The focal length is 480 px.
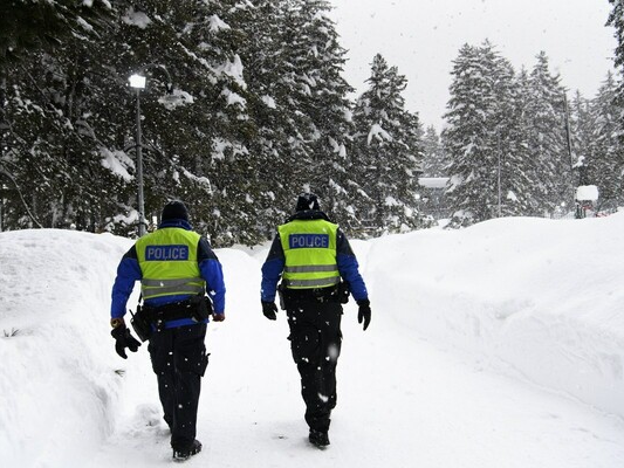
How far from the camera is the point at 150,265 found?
12.9 feet

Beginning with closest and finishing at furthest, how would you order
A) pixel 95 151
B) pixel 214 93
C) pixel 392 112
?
pixel 95 151
pixel 214 93
pixel 392 112

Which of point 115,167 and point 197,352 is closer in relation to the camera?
point 197,352

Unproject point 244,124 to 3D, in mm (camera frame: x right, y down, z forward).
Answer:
(-2603, -4202, 18303)

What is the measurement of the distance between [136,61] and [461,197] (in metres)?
29.2

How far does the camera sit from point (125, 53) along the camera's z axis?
14.3 metres

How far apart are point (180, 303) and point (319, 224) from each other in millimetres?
1399

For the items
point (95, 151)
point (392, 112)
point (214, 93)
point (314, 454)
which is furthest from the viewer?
point (392, 112)

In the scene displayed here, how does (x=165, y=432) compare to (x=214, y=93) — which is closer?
(x=165, y=432)

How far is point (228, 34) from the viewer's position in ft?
56.8

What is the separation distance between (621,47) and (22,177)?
22912 mm

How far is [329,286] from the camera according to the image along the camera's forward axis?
14.2ft

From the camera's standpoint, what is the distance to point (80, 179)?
12.5 m

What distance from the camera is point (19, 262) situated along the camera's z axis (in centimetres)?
570

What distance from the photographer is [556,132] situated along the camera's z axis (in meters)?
52.3

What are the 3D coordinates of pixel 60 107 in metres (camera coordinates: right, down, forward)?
(-7.17, -3.62, 13.57)

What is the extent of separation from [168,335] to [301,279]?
1229 mm

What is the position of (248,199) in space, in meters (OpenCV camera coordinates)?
(-2.85, -1.56, 21.54)

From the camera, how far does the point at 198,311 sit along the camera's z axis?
12.6ft

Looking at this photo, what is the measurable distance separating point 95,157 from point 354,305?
827 cm

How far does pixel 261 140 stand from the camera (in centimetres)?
2462

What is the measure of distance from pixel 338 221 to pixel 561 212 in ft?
135

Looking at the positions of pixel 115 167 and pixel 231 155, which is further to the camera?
pixel 231 155
